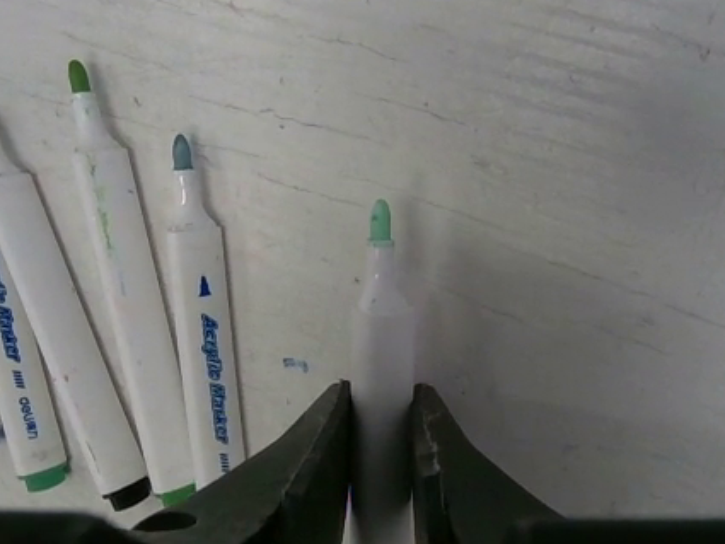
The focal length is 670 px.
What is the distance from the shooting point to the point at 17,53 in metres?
0.175

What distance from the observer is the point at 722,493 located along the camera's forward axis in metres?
0.124

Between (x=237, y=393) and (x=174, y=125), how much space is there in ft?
0.215

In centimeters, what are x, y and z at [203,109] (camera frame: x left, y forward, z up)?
(3.5, 15.6, 3.6)

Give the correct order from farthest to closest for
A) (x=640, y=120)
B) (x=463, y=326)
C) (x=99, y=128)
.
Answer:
(x=99, y=128), (x=463, y=326), (x=640, y=120)

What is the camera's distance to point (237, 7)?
147 mm

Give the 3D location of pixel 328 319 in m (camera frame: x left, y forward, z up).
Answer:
(0.008, 0.153, -0.011)

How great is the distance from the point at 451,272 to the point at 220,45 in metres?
0.070

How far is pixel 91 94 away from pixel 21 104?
2.9cm

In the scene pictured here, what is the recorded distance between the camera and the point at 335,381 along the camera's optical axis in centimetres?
15.6

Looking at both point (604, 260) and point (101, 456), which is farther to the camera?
point (101, 456)

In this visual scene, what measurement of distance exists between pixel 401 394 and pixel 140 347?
0.070 m

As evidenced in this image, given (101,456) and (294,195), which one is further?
(101,456)

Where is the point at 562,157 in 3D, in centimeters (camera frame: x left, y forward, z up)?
(-3.8, 12.5, 2.1)

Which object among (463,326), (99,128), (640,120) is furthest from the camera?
(99,128)

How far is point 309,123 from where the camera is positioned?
0.145 meters

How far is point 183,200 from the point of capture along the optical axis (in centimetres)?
15.5

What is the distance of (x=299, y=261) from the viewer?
154 millimetres

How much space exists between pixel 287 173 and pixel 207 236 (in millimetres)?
24

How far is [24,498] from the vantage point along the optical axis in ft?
0.702

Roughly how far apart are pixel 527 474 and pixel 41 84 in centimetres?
15.0

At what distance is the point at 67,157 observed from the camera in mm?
175
